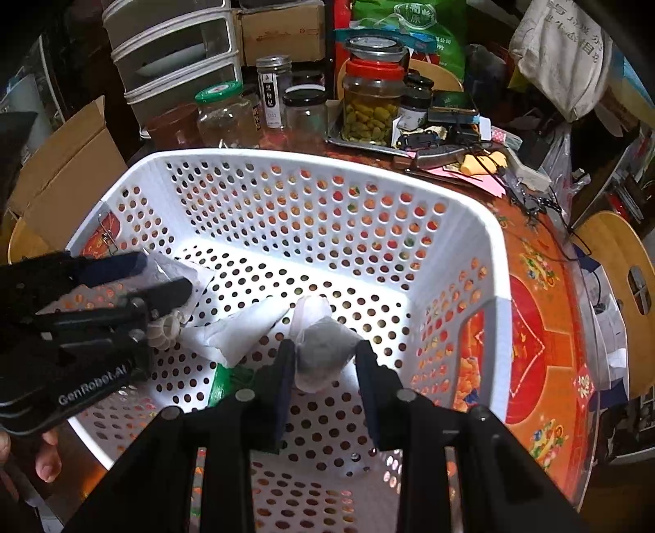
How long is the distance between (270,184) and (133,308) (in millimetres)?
138

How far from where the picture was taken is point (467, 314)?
0.413 feet

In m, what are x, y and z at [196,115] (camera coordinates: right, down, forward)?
(-0.186, -0.241, 0.272)

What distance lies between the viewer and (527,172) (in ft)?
1.055

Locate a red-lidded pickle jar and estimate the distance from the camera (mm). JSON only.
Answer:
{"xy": [370, 102], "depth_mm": 302}

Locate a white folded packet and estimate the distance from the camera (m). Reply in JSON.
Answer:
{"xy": [242, 332], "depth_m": 0.187}

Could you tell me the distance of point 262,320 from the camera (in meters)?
0.199

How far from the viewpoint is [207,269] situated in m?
0.241

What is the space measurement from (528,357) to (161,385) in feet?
1.225

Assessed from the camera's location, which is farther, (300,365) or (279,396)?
(300,365)

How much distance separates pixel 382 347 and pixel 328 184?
137 millimetres

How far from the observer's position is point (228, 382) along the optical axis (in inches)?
7.10

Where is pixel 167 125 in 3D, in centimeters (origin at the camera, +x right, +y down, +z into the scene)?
(-22.2, -22.0, 25.2)

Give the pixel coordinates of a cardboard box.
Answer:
(69, 163)

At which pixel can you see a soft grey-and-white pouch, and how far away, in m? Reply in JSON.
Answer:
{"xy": [323, 349], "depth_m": 0.121}

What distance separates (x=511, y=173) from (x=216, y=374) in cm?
49.1

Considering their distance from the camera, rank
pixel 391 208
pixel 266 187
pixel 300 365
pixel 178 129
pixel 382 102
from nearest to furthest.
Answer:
pixel 300 365 → pixel 391 208 → pixel 266 187 → pixel 178 129 → pixel 382 102

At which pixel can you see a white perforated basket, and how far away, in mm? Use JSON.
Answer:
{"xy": [310, 160], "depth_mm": 157}

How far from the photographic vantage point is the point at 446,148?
0.311 meters

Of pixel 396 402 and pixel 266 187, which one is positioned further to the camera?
pixel 266 187

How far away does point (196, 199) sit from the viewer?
0.216 meters

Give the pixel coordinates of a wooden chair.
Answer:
[626,287]

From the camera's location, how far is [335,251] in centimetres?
22.5
